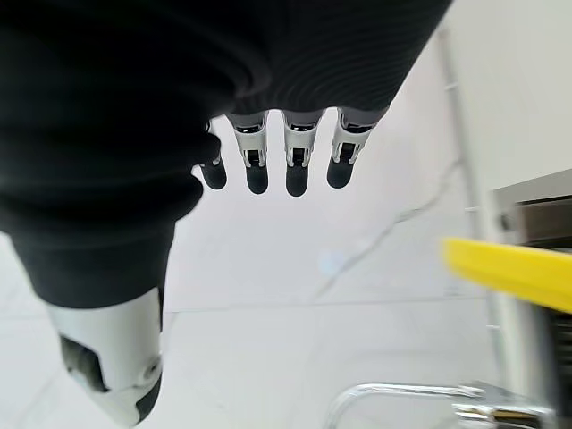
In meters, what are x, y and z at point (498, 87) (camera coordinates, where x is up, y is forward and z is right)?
(0.173, 0.338, 0.274)

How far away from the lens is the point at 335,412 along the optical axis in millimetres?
627

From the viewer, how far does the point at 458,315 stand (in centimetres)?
53.0

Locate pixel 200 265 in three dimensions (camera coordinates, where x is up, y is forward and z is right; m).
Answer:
(-0.091, 0.703, -0.179)

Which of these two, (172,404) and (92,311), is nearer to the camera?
(92,311)

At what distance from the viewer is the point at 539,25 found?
252mm

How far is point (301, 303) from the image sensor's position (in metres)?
0.630

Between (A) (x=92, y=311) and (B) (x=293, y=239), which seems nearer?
(A) (x=92, y=311)

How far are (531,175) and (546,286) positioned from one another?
188mm

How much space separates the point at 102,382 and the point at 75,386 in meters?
0.909

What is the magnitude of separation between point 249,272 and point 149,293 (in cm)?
60.1

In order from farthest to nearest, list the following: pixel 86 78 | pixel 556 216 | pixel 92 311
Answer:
pixel 556 216, pixel 92 311, pixel 86 78

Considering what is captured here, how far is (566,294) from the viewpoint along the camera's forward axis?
6.26 inches

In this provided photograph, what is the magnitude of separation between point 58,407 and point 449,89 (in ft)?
3.966

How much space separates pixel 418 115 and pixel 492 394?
0.468 meters

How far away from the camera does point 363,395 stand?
60.3 centimetres

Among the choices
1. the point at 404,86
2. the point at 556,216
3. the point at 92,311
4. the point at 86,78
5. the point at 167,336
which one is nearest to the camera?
the point at 86,78

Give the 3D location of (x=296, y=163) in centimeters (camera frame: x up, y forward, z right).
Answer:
(3.9, 16.4, 1.4)

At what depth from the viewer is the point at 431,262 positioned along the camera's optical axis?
0.539m

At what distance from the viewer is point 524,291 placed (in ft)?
0.602

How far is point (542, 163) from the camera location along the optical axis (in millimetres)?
274

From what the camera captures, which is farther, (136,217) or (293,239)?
(293,239)

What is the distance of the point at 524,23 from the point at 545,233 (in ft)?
0.696
